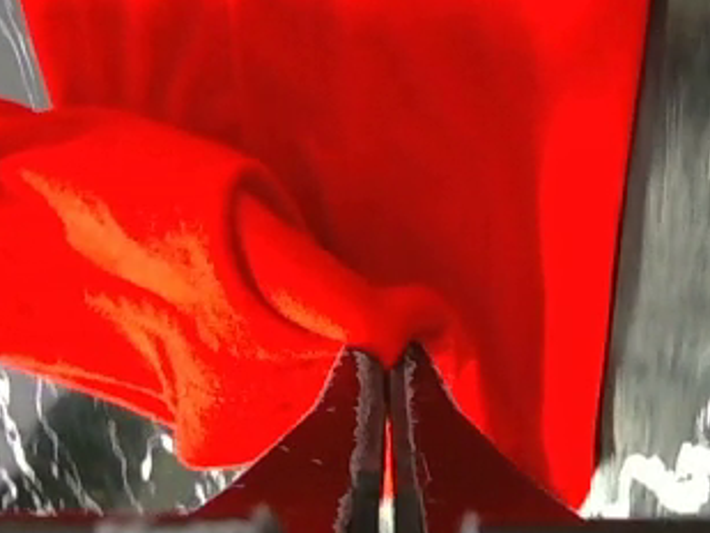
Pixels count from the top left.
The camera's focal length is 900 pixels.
Operator: what depth is point column 626, row 469 at
Report lengths in centimetres. Just the number.
Robot: 23.5
Operator: What's the extra depth of point column 274, row 281 beyond point column 313, row 467 in centimetres? Just the number.
Robot: 6.7
Operator: Which is closest to the camera between point column 412, row 311 and point column 442, row 72?
Robot: point column 412, row 311
Operator: Between point column 224, row 419 and point column 272, row 456, which is further from where the shot was taken?
Robot: point column 224, row 419
Operator: Let me check the distance from point column 274, row 281 to point column 272, row 456. Report lengths in centimetres. Just the number.
Robot: 6.5
Operator: How far off is point column 626, row 469 from point column 313, row 467 in centimetres? Just the number.
Robot: 16.5
Operator: how far is it point column 412, row 311 to point column 224, row 419
Report lengths in centimetres. Just the number.
Robot: 4.4
